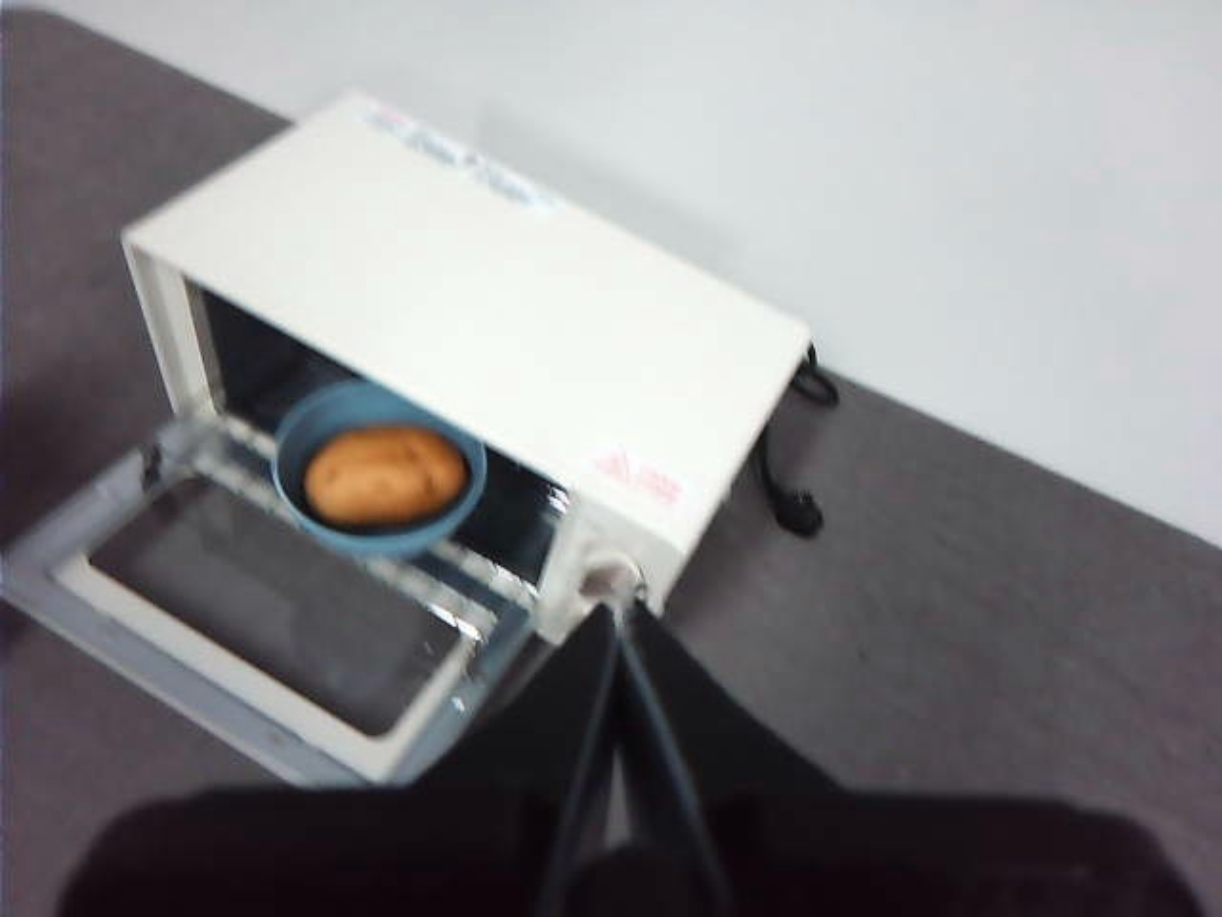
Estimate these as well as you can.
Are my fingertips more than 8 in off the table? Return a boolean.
True.
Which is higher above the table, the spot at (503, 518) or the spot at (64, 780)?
The spot at (503, 518).
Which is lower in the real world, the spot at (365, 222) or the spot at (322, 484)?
The spot at (322, 484).
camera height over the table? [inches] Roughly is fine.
22 in.
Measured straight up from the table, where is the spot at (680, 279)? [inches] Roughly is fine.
8 in.
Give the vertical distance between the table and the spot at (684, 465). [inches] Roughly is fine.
8 in.
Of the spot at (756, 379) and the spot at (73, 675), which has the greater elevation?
The spot at (756, 379).
